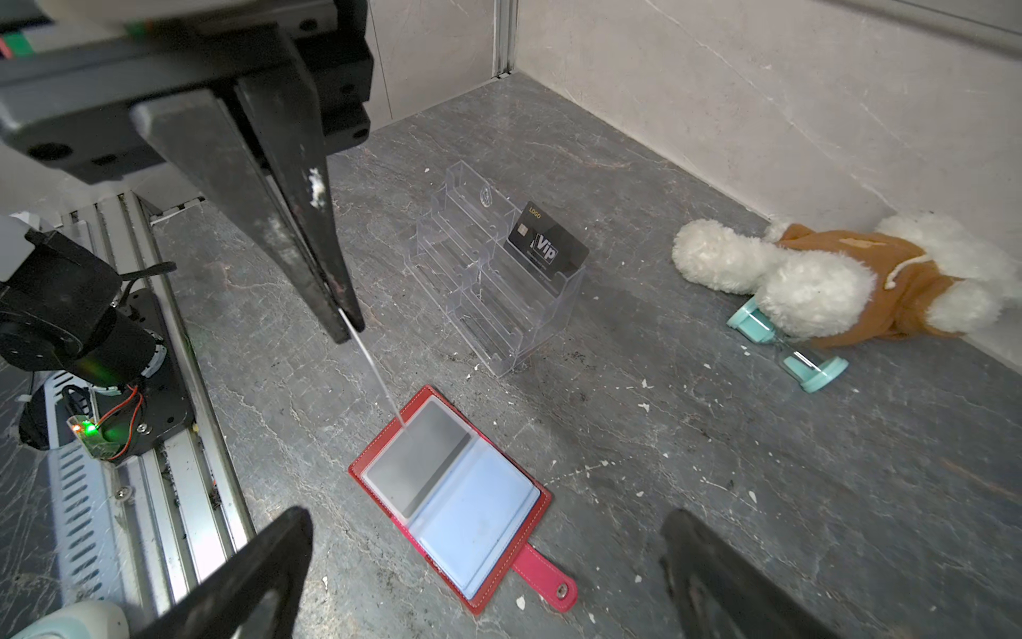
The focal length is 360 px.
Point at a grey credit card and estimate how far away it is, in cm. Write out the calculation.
Pixel: (406, 471)
Edges: (395, 437), (441, 476)
Apparent size = sqrt((441 - 395)^2 + (476 - 437)^2) = 60 px
Physical size ≈ 5.7 cm
Depth = focal length * physical size / apparent size = 360 * 5.7 / 60 = 34.2 cm
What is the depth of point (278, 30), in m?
0.106
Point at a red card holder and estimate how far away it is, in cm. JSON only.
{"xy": [555, 587], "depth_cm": 27.3}
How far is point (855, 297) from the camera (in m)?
0.273
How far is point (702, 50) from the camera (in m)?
0.507
